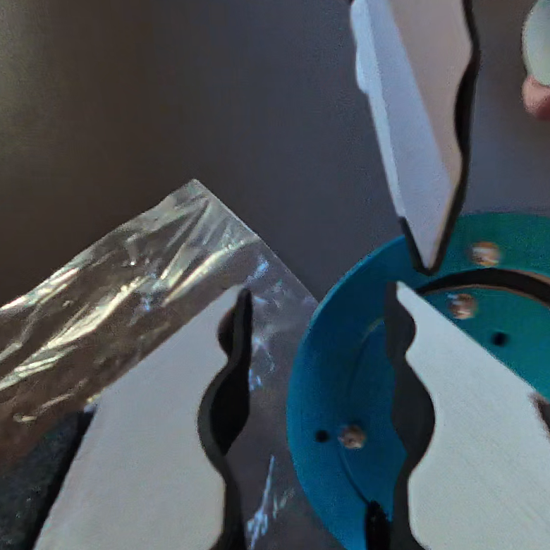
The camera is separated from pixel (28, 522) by 73 mm.
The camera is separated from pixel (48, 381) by 217 mm.
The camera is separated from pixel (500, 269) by 156 mm.
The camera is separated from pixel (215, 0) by 308 mm.
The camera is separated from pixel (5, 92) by 285 mm.
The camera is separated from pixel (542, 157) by 256 mm.
